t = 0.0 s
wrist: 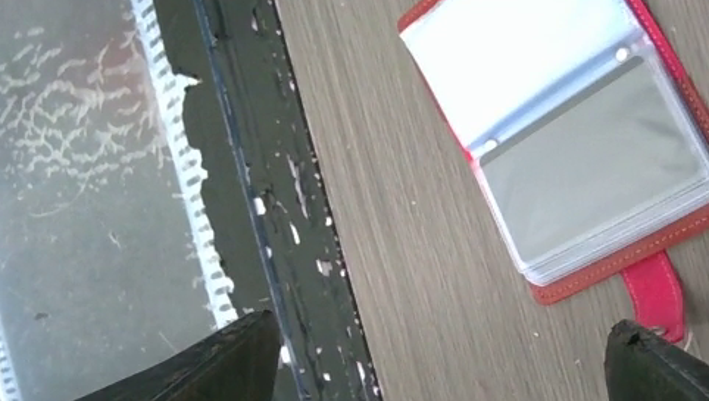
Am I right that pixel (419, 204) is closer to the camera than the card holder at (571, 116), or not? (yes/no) No
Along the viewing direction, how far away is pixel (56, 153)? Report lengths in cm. About 56.8 centimetres
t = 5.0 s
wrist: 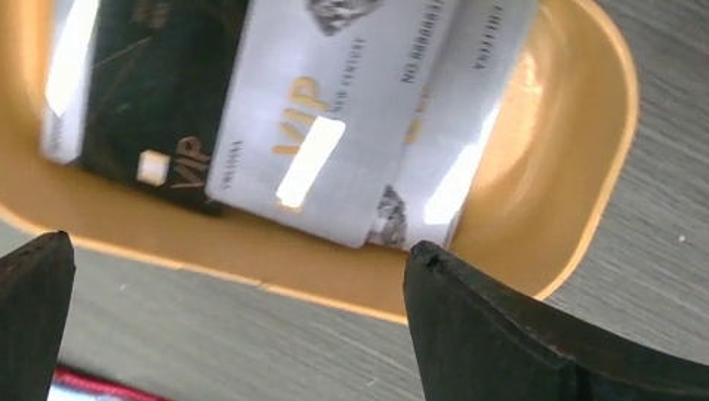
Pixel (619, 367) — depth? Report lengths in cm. About 8.0 centimetres
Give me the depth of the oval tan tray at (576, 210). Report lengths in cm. About 18.2 centimetres
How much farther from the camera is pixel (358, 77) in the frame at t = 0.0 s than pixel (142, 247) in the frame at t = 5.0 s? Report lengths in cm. 16.0 centimetres
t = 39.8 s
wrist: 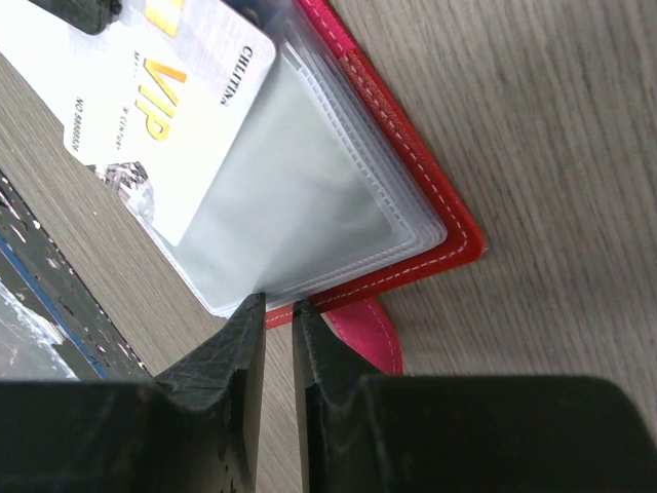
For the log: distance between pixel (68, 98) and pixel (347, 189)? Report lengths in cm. About 10.2 centimetres
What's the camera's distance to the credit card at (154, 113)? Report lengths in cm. About 12.3 centimetres
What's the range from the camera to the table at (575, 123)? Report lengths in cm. About 9.1 centimetres
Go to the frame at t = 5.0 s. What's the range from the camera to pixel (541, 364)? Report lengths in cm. About 8.7 centimetres
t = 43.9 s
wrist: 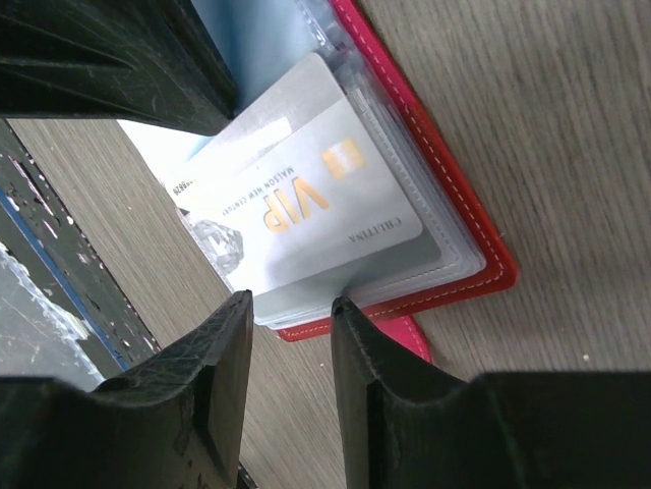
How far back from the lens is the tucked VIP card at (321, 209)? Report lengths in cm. About 13.1 centimetres
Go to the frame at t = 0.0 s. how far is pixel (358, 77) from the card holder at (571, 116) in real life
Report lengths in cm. About 13.1 centimetres
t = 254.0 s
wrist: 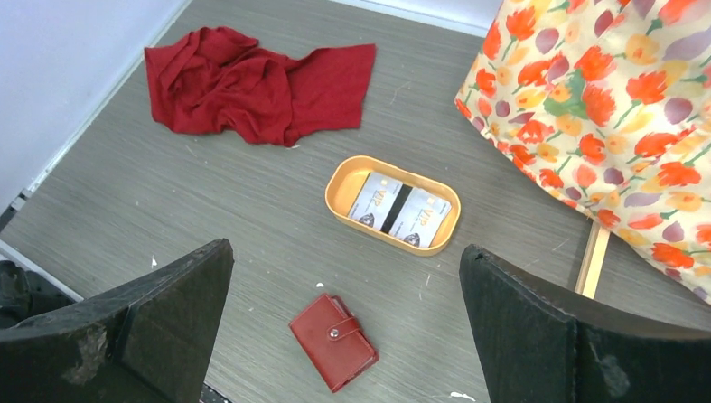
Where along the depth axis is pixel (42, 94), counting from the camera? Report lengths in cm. About 73.6 centimetres
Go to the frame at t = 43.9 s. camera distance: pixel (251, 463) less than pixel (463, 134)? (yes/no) No
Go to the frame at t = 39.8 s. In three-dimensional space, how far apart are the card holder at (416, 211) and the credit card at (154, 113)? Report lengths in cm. About 7.8 centimetres
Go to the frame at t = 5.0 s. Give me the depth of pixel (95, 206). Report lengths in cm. About 20.6 centimetres
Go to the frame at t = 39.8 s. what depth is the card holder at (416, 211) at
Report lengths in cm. About 10.5 centimetres
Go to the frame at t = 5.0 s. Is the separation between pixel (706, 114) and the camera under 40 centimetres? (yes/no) Yes
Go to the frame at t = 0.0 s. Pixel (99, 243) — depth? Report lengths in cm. About 53.7 centimetres
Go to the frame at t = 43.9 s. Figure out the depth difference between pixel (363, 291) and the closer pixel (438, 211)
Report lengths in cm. About 2.5 centimetres
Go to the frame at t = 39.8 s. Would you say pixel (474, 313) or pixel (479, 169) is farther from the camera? Pixel (474, 313)
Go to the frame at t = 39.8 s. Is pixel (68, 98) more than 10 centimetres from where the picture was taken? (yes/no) Yes
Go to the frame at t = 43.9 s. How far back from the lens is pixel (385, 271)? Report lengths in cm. About 13.4 centimetres
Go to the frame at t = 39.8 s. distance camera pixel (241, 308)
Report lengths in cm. About 13.0 centimetres
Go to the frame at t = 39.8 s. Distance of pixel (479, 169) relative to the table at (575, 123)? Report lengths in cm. About 2.0 centimetres
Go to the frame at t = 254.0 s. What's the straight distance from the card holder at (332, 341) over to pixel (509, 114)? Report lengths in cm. About 35.6 centimetres
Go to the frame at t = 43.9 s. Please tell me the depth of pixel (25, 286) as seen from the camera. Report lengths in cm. About 31.9 centimetres
